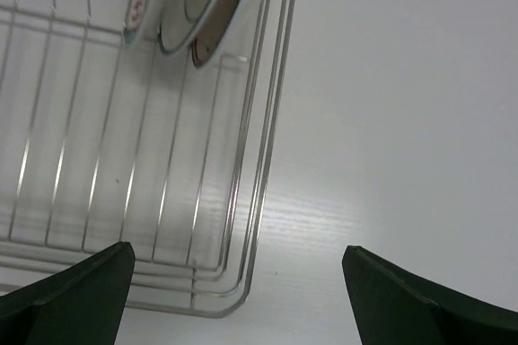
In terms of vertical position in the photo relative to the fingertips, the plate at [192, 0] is further up.
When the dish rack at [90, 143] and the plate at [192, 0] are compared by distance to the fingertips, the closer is the plate.
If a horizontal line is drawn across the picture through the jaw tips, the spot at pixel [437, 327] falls below it.
